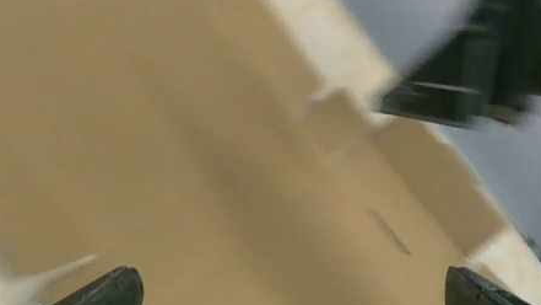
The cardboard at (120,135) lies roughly 32.0 cm from the fingertips.
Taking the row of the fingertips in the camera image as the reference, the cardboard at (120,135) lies above it.
